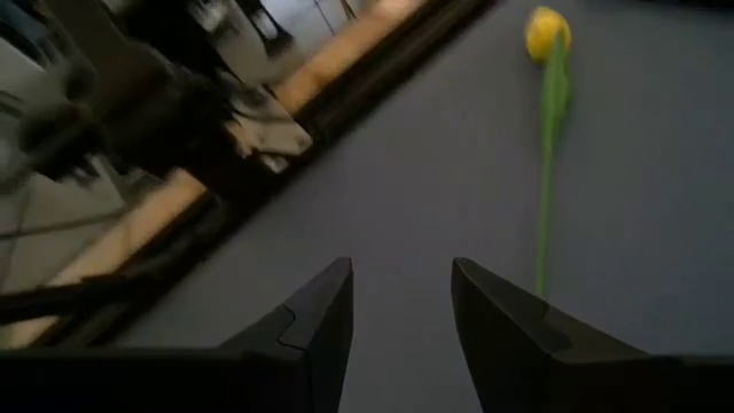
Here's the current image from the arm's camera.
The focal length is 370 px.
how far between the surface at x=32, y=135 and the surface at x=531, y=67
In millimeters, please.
about 787 mm

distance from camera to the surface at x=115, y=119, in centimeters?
about 27.9 cm

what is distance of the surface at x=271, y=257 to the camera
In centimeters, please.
about 33.2 cm

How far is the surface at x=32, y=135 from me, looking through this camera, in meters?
about 0.635 m

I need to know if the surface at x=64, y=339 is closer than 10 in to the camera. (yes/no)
no

